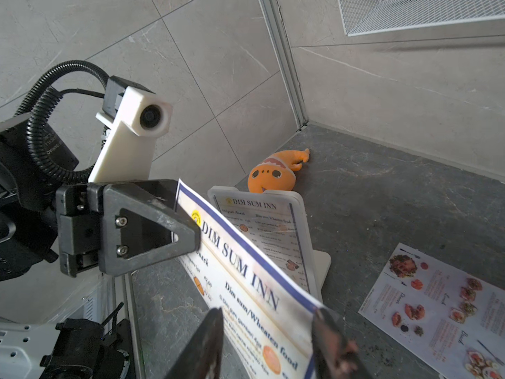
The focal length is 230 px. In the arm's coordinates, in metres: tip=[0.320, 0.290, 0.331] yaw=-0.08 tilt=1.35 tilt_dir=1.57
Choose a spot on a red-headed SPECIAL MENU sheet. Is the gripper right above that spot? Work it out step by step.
Red-headed SPECIAL MENU sheet: at (466, 322)
Going straight down, the gripper lands at: (281, 330)
Offset right in the picture: about 0.172 m
Offset up in the picture: about 0.091 m
Picture right, in the arm's axes = (cos(yaw), sin(yaw)) = (cos(-0.08), sin(-0.08)) = (0.997, -0.080)
Picture up, in the arm's axes = (-sin(yaw), cos(yaw)) = (0.080, 0.997)
Move = offset right * picture right + offset up * picture up = 0.172 * (0.997, -0.080) + 0.091 * (0.080, 0.997) = (0.179, 0.077) m
Target = tip + move = (0.320, 0.290) + (0.179, 0.077) = (0.499, 0.367) m
Distance to move = sqrt(0.179^2 + 0.077^2) = 0.195 m
Lined up (within 0.02 m)? 0.195 >= 0.02, so no
